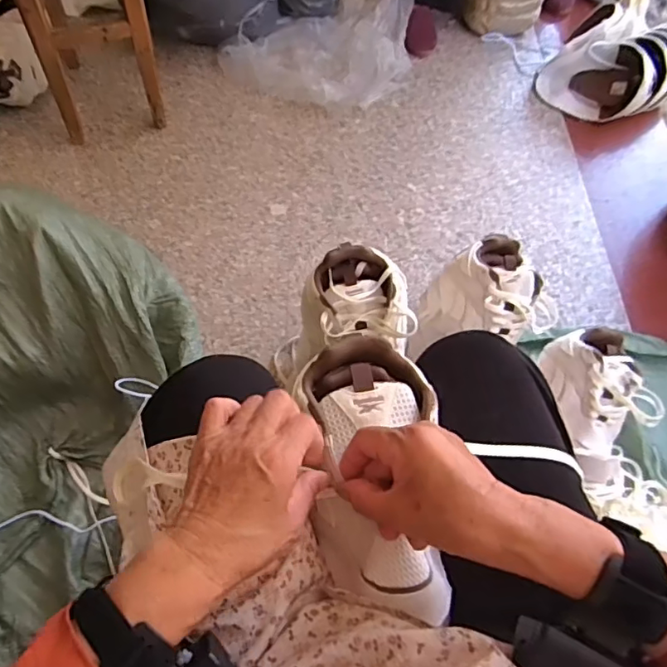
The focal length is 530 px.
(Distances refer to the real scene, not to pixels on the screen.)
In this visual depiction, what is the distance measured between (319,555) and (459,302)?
0.489 meters

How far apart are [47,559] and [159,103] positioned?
913 millimetres

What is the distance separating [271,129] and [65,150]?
46.5 centimetres

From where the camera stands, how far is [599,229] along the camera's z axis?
3.872ft

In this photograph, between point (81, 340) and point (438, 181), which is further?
point (438, 181)

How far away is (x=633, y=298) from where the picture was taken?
120.3 centimetres

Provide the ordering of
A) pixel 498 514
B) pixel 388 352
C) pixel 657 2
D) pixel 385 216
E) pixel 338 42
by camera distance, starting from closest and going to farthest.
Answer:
pixel 498 514 → pixel 388 352 → pixel 385 216 → pixel 338 42 → pixel 657 2

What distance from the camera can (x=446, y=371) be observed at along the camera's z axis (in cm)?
49.6

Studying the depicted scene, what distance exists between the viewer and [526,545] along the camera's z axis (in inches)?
12.51

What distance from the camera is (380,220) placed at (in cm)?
110.7

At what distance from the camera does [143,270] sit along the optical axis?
32.51 inches

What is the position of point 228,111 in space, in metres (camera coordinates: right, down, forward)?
(-0.254, -0.520, 1.232)

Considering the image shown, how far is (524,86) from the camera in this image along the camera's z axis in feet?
4.602

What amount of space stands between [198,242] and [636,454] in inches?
32.32

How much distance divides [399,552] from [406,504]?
0.076 m

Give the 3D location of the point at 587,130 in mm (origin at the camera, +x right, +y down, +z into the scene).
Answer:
(572, -470, 1360)

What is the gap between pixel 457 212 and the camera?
1.148 m

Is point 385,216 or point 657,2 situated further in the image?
point 657,2

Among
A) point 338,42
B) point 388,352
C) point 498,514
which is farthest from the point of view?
point 338,42

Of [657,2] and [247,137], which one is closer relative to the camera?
[247,137]

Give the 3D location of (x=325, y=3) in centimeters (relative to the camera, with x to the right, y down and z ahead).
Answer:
(-3.3, -84.5, 139.4)

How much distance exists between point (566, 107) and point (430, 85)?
31.6 cm

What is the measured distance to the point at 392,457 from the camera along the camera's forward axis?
1.132ft
